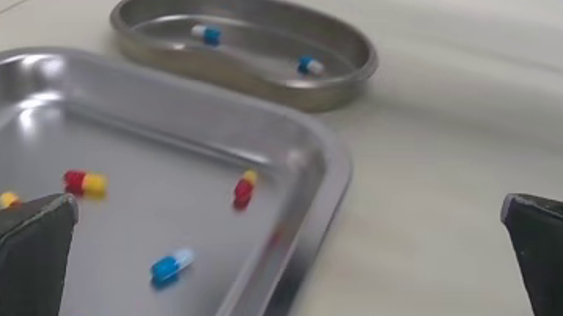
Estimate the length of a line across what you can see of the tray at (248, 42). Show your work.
True size ≈ 17.1 cm
Opposite edges: (119, 5), (368, 77)
Size in the image = √((368 - 119)² + (77 - 5)²) = 259 px
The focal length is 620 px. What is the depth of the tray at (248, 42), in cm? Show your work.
Distance = focal length · true size / size in the image = 620 · 17.1 / 259 = 40.9 cm
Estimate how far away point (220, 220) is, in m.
0.28
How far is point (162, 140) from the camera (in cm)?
33.0
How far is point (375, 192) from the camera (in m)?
0.31
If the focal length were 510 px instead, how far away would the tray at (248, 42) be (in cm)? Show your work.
Distance = focal length · true size / size in the image = 510 · 17.1 / 259 = 33.7 cm
